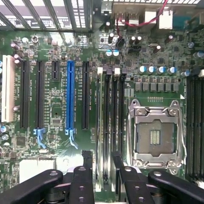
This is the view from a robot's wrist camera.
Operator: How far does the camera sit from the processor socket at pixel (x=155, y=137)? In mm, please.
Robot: ~230 mm
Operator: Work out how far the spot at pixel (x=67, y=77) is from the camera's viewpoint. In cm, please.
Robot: ~21.5 cm
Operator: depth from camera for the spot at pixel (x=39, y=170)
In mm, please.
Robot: ~214 mm
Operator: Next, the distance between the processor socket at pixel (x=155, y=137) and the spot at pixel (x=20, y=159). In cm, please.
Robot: ~18.6 cm
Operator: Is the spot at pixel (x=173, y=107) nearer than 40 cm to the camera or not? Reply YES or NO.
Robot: YES
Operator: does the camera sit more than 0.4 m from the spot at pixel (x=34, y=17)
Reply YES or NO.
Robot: NO
